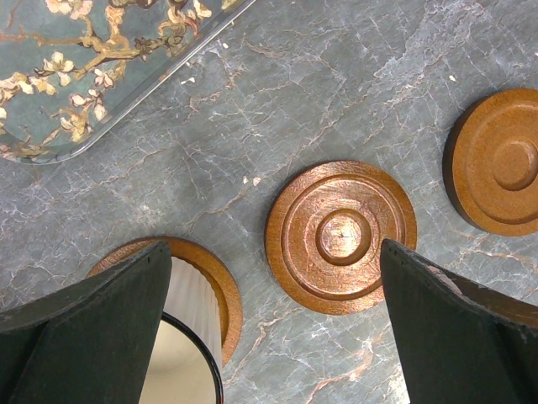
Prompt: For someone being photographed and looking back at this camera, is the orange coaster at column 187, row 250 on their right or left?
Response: right

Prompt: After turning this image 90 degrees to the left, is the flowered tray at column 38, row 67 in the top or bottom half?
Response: bottom

